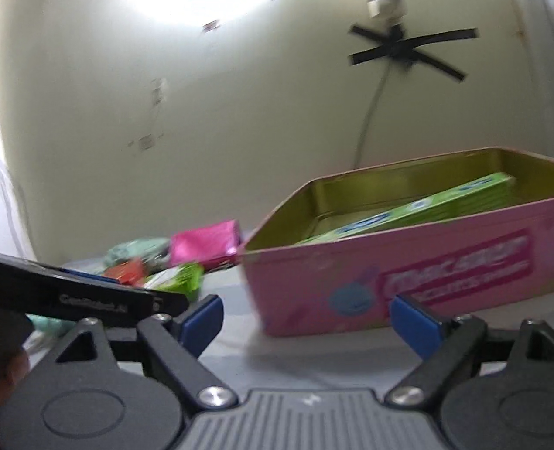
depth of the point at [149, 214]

60.5cm

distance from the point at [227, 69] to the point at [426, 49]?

32.3cm

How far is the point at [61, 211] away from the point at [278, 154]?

55.7cm

